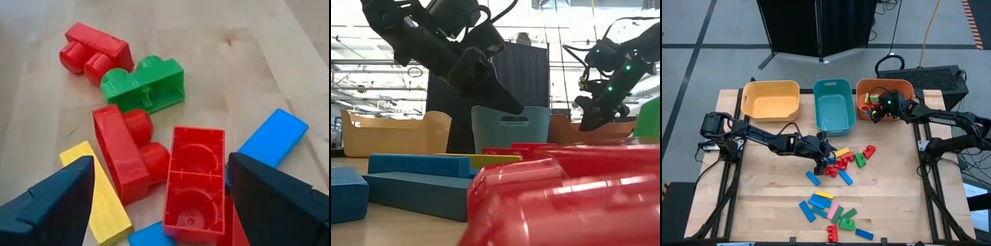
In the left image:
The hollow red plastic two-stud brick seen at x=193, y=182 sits 16.2 centimeters from the camera.
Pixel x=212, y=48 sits 27.6 centimeters from the camera.
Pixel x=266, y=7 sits 31.0 centimeters from the camera.
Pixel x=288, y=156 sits 20.8 centimeters from the camera.
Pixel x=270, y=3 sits 31.3 centimeters from the camera.
